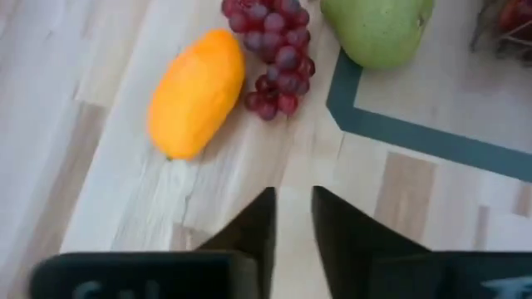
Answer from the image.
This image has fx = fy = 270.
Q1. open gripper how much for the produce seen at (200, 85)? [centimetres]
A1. Probably around 5.8 cm.

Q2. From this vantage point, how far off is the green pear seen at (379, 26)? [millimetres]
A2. 206 mm, roughly.

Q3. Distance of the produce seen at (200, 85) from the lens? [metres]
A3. I'd estimate 0.209 m.

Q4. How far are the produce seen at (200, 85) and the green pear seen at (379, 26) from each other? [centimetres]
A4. Straight line: 14.6 cm.

